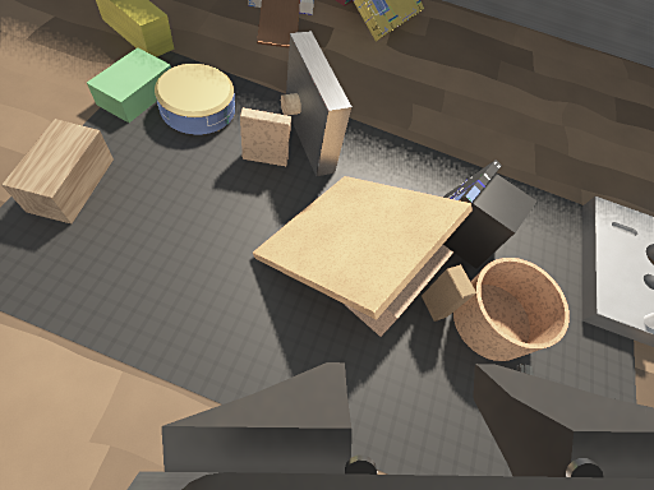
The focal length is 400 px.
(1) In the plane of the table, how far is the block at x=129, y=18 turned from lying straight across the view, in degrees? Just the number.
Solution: 43
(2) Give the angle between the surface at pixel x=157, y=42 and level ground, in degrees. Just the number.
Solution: 90
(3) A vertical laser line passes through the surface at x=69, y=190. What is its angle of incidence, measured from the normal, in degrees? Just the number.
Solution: 90
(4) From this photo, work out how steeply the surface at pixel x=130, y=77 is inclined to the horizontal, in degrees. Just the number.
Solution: 0
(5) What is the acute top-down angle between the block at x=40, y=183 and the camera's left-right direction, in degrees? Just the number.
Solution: 78
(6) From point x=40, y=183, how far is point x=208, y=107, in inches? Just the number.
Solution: 6.9
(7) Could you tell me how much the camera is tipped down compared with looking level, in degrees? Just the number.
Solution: 60
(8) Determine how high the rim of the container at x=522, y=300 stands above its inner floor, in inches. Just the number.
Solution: 1.9
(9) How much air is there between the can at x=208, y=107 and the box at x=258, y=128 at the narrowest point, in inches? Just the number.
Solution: 1.5
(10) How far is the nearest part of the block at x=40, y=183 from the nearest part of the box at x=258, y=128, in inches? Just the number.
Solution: 5.3
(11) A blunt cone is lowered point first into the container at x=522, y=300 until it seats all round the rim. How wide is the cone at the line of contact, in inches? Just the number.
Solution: 3.0
